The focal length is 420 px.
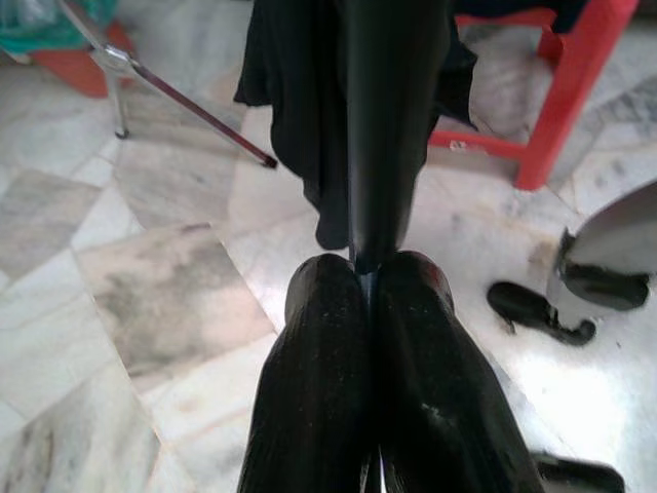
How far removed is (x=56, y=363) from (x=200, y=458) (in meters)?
0.396

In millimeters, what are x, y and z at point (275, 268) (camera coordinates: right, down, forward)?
(-123, 50, 890)

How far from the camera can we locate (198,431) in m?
0.807

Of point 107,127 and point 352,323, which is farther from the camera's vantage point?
point 107,127

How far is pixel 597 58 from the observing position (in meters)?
0.570

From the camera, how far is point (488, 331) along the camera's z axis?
0.794 m

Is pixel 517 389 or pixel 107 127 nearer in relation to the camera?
pixel 517 389

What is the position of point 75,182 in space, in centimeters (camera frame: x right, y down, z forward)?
(-64.7, -15.9, 102.5)

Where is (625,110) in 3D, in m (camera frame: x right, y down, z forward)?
(0.632, -0.292, 0.882)

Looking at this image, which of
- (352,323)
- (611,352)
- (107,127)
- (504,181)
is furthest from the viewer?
(107,127)

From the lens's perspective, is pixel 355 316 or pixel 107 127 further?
pixel 107 127

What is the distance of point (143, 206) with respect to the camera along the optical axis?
3.209 feet

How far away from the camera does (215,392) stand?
2.708 feet

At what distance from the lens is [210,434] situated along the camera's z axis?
2.633ft

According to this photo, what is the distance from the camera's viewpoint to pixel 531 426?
0.720m

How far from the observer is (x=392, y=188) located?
0.074 metres

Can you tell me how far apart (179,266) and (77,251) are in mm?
268

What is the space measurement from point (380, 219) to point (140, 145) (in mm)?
1102

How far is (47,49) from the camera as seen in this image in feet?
2.922

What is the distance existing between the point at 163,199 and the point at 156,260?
0.149 metres

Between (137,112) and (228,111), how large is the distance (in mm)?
251

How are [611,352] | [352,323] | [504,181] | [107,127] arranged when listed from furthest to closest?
[107,127] > [504,181] > [611,352] > [352,323]

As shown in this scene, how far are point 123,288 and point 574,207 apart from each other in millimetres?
983
